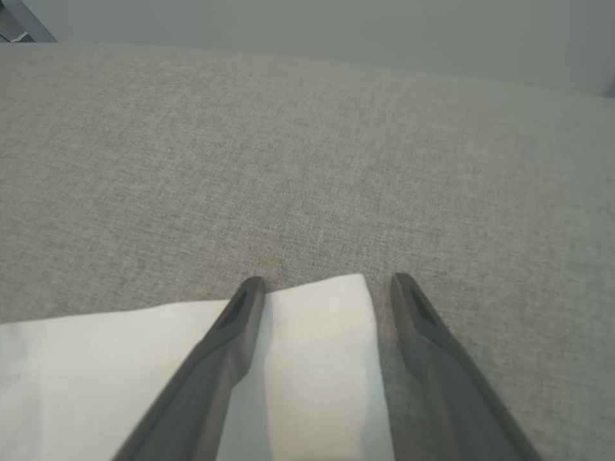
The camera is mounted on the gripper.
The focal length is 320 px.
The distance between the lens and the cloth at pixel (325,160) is 5 inches.
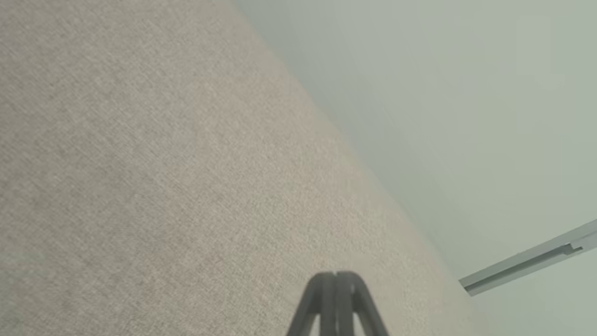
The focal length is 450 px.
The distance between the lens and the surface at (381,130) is 32 inches.
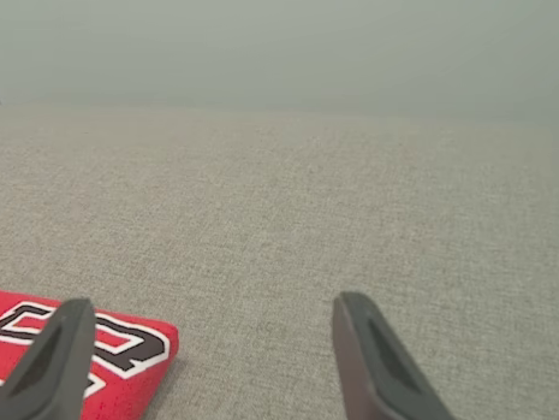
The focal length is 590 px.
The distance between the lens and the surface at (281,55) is 29 inches.
